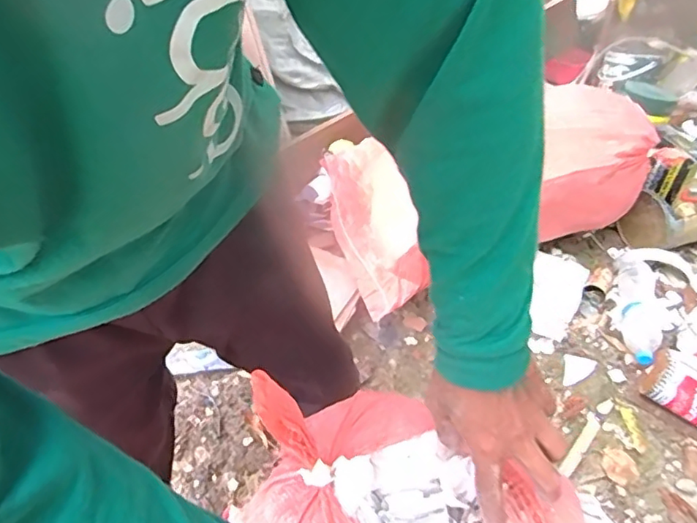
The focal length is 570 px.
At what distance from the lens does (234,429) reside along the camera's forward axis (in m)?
1.178

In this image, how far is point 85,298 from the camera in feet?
1.427

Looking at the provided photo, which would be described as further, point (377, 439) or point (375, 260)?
point (375, 260)

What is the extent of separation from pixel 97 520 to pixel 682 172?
1412 mm

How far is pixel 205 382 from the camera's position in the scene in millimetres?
1235

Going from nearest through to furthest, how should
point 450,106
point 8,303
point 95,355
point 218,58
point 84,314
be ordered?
1. point 218,58
2. point 450,106
3. point 8,303
4. point 84,314
5. point 95,355

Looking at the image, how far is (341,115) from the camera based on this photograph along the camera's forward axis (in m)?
1.542

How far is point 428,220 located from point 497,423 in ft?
0.608

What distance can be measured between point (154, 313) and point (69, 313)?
0.230 feet

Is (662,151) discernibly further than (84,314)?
Yes

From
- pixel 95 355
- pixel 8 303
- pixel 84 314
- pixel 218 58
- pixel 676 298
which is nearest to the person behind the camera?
pixel 218 58

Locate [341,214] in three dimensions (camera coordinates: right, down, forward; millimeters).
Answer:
(-19, -118, 1425)

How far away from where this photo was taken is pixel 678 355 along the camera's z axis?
1136 millimetres

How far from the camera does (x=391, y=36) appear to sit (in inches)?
10.30

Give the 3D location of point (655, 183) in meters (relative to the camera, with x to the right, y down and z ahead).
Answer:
(0.742, -0.188, 1.368)

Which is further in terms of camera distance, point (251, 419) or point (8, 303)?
point (251, 419)

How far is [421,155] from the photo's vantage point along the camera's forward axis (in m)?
0.321

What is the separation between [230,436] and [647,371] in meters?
0.876

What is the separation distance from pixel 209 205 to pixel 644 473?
3.384 feet

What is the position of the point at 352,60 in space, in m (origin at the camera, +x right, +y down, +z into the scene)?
(0.002, -0.101, 0.284)

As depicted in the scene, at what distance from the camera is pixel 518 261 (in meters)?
0.376

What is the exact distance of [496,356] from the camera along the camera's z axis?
1.382 ft

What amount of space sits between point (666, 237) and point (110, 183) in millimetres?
1388
